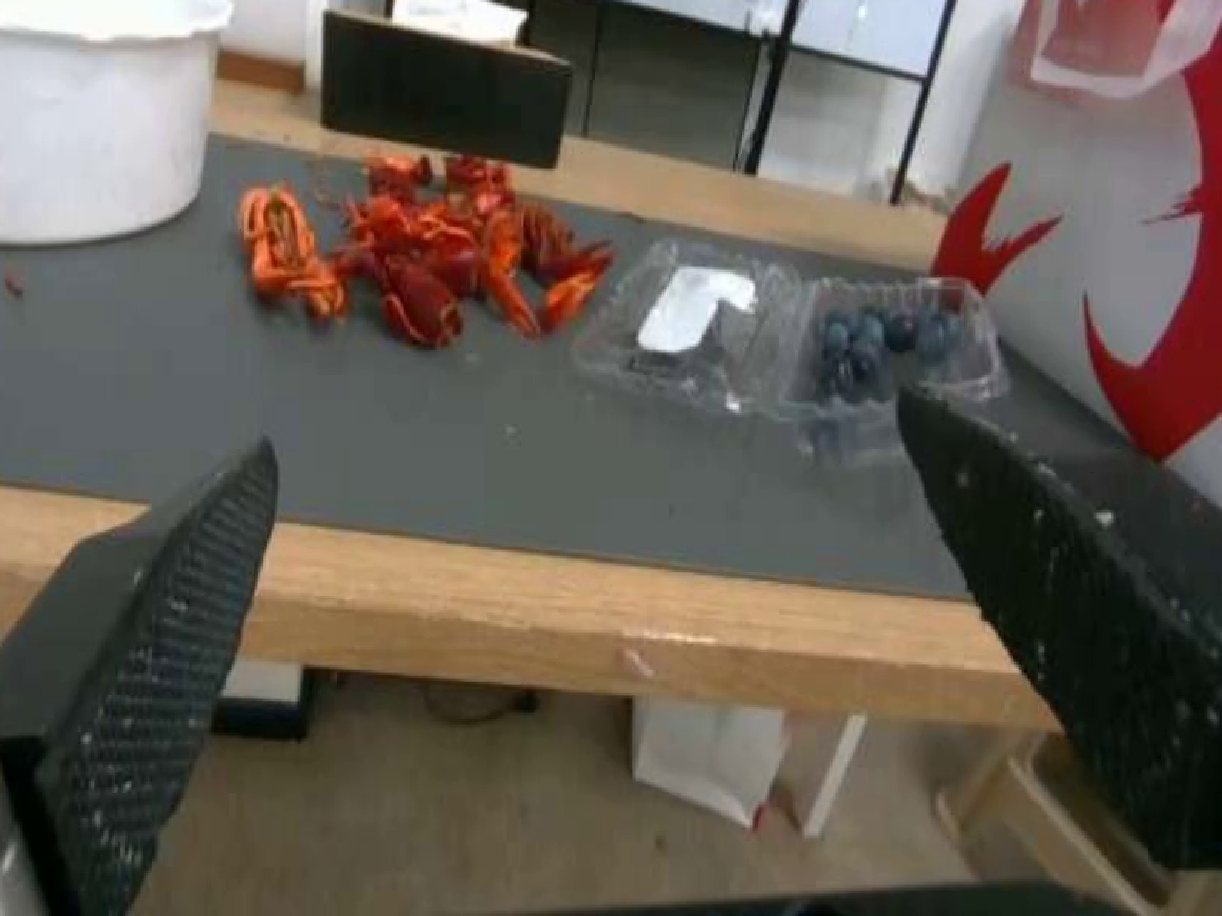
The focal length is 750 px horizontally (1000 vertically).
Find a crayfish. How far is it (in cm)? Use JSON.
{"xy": [446, 249], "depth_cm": 43.1}
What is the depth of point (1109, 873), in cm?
103.2
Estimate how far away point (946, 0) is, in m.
2.61
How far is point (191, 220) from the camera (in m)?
0.45
